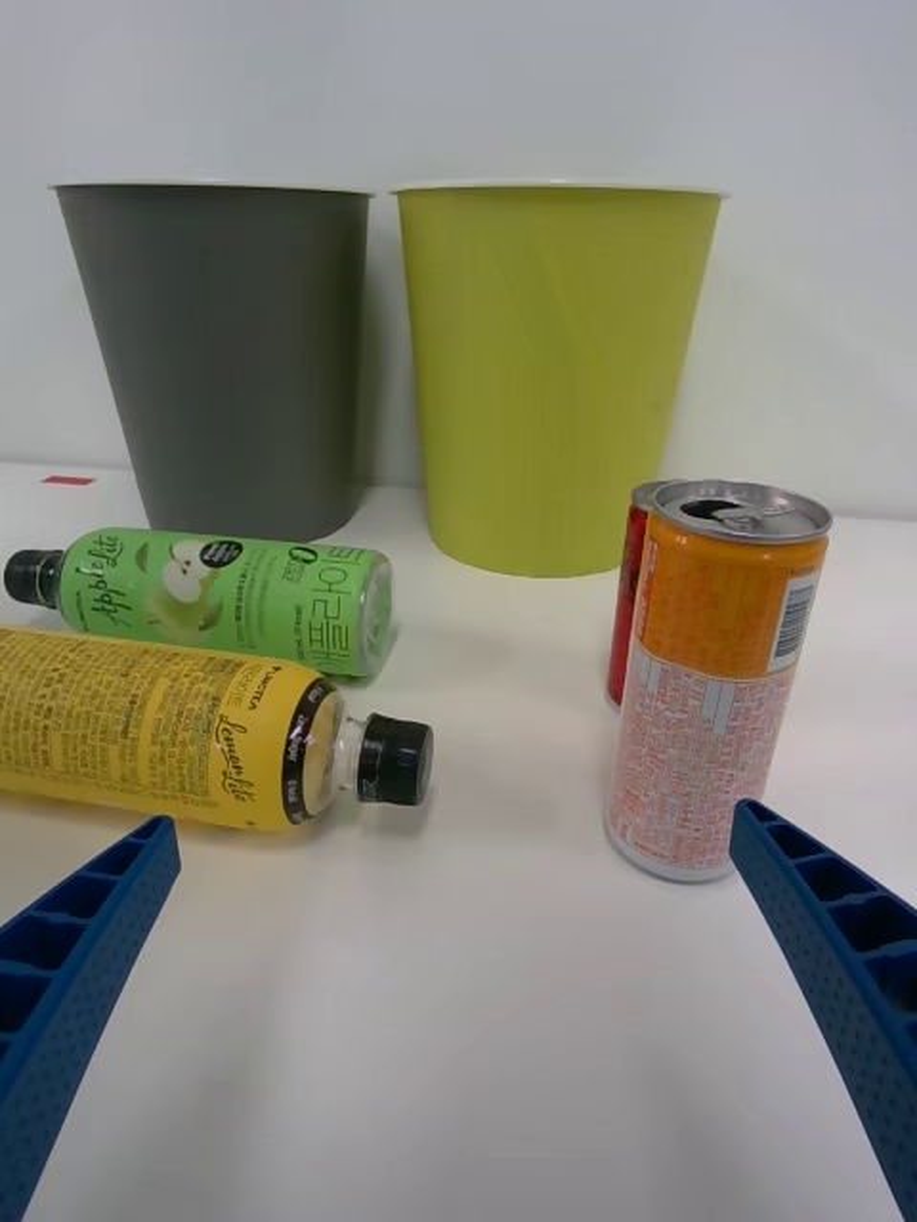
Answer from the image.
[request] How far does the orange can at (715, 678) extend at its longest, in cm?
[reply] 13.7
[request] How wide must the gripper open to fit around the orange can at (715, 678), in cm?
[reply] 5.1
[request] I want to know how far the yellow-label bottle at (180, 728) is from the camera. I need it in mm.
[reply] 255
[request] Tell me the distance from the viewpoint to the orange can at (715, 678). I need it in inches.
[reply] 8.8
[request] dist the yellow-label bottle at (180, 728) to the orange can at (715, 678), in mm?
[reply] 175
